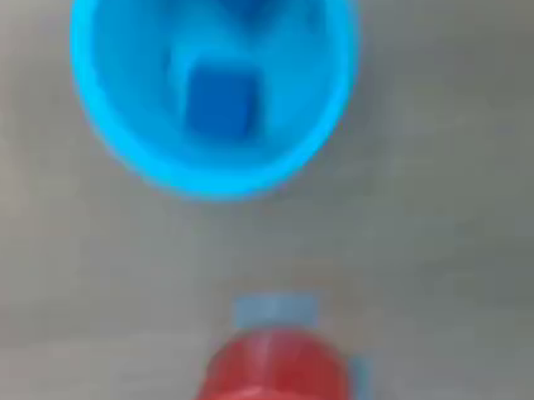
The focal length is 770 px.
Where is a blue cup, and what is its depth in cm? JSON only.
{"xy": [215, 29], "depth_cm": 33.1}
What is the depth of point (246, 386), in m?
0.330
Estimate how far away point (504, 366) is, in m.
0.395
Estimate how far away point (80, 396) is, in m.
0.407
